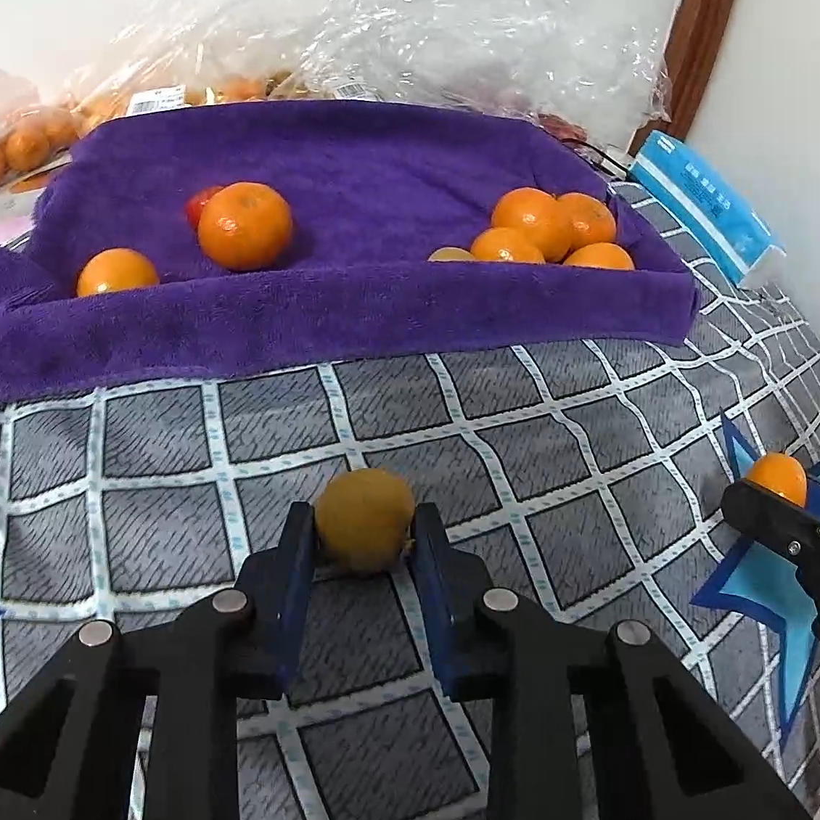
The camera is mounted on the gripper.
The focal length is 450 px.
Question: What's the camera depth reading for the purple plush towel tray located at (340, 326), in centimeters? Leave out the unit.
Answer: 15.4

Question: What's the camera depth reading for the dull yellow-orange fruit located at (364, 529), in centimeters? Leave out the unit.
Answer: 10.8

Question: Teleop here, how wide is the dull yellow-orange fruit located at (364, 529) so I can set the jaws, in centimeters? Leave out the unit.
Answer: 2.5

